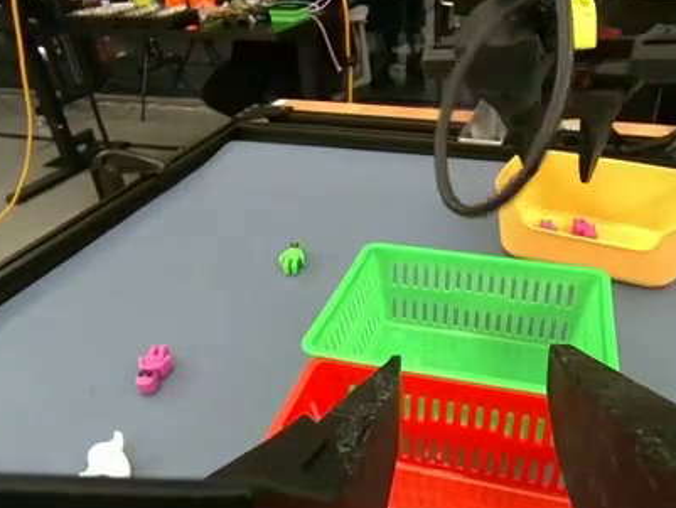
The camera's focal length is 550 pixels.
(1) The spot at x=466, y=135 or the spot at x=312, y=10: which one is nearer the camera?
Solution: spot at x=466, y=135
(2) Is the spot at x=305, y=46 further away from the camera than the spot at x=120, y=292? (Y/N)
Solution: Y
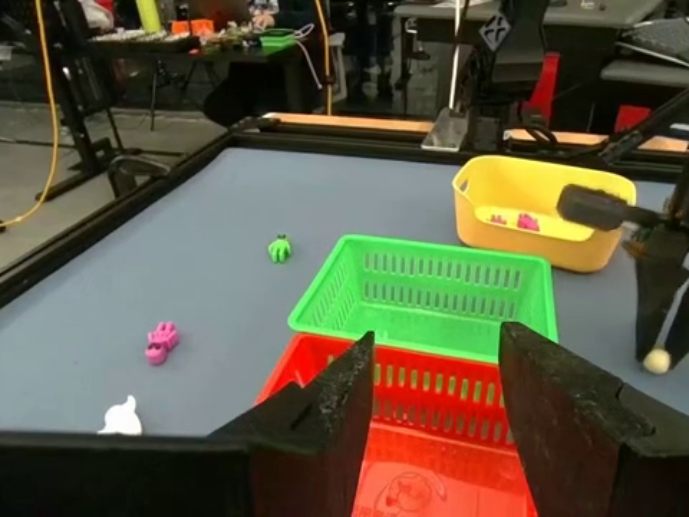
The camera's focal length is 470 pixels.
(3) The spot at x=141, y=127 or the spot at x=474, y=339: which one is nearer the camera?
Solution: spot at x=474, y=339
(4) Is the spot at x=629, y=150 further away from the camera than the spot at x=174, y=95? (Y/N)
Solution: N
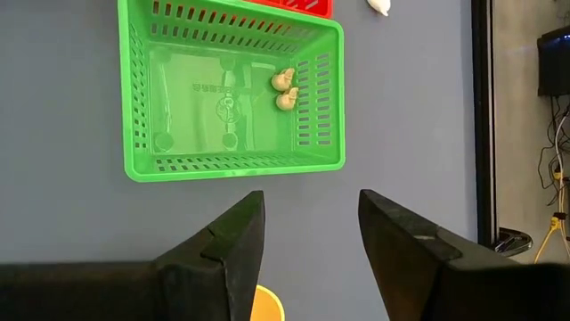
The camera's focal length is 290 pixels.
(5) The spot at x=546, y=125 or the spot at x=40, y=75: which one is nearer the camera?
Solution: spot at x=40, y=75
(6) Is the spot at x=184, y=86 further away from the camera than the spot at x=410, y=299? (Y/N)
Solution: Y
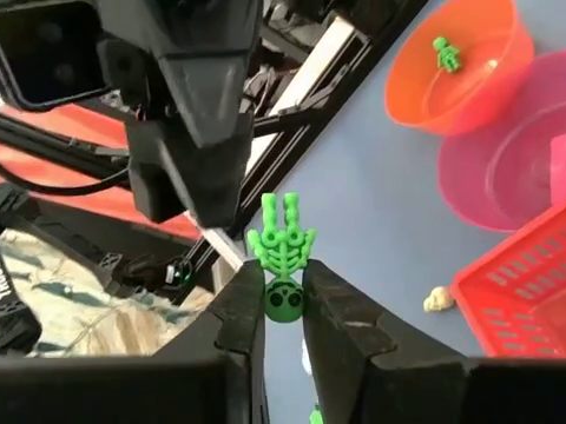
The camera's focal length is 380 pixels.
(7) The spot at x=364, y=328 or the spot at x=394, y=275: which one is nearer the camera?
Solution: spot at x=364, y=328
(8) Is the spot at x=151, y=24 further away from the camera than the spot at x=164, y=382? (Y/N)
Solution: Y
